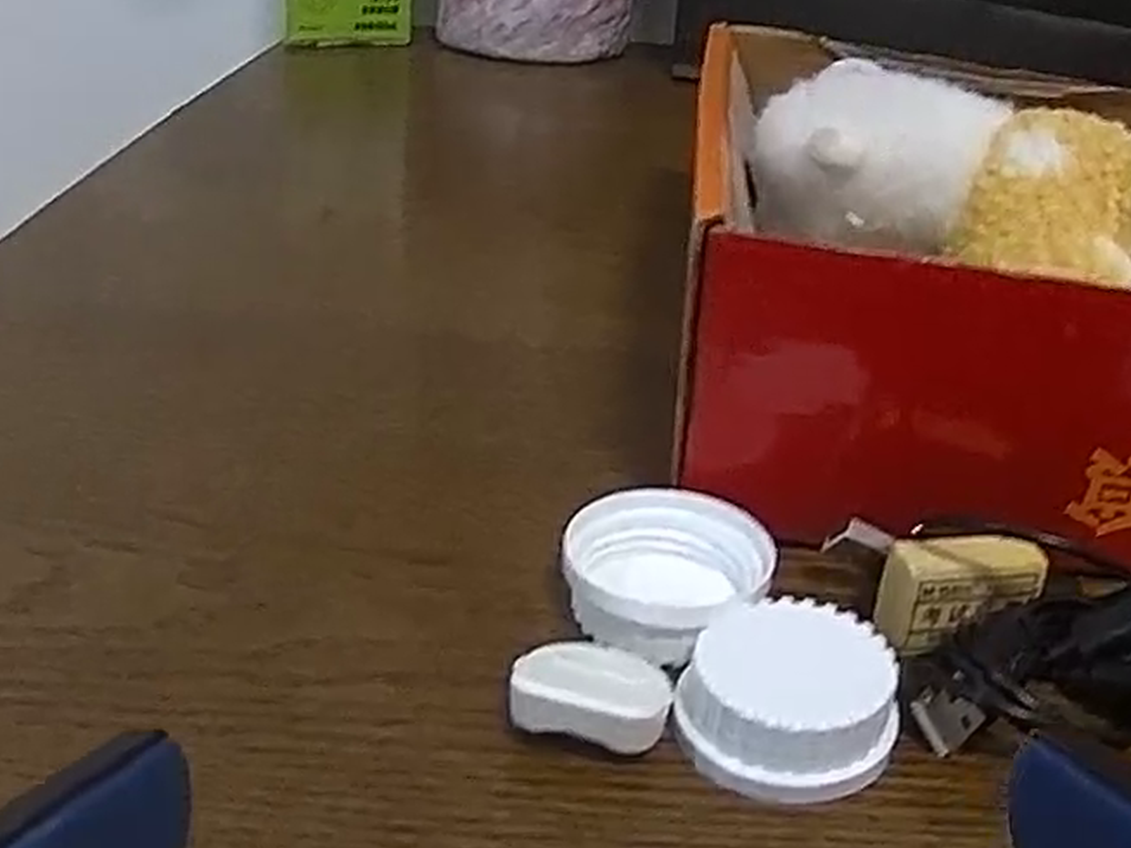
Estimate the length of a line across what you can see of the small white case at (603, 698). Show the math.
Real size ≈ 2.8 cm
Endpoints: (508, 676), (668, 714)
Size in pixels = √((668 − 508)² + (714 − 676)²) = 164 px
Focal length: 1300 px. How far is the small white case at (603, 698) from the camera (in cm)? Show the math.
Depth = focal length × real size / size in pixels = 1300 × 2.8 / 164 = 22.2 cm
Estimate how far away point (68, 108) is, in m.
0.837
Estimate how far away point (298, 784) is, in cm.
21.1
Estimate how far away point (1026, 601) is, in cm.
24.8
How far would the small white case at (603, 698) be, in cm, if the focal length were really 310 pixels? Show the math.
Depth = focal length × real size / size in pixels = 310 × 2.8 / 164 = 5.3 cm
